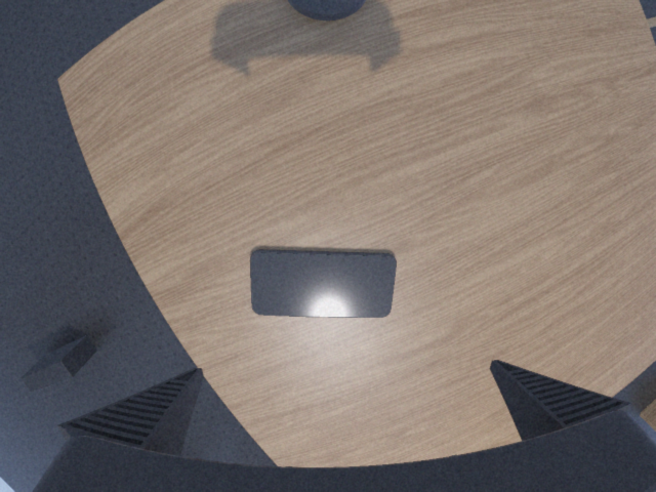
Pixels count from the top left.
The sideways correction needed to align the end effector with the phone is 0.4 inches to the left.
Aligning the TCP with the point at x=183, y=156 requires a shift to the left.
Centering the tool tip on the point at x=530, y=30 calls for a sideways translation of 9.5 inches to the right.
